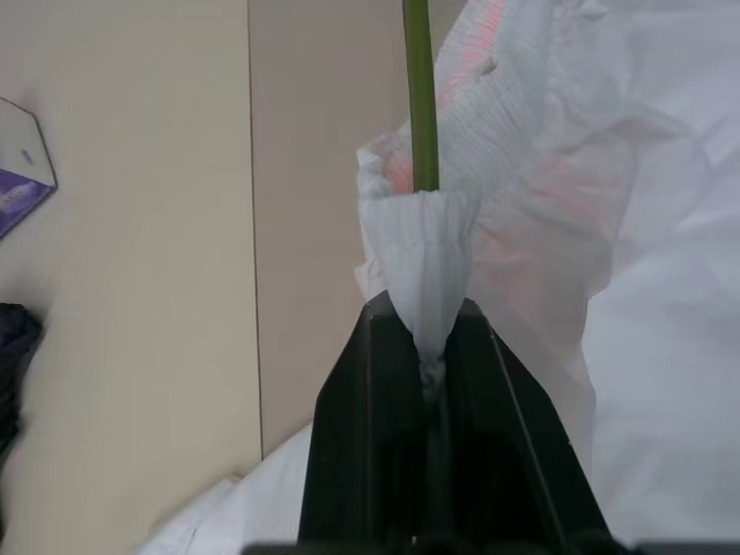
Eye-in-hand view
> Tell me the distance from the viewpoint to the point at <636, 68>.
roughly 19.9 centimetres
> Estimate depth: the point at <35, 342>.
roughly 34.0 centimetres
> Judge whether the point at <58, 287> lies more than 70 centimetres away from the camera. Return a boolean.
false
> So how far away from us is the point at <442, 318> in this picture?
roughly 7.0 centimetres
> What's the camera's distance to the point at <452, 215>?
roughly 7.0 centimetres
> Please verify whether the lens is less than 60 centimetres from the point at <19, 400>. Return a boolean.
true
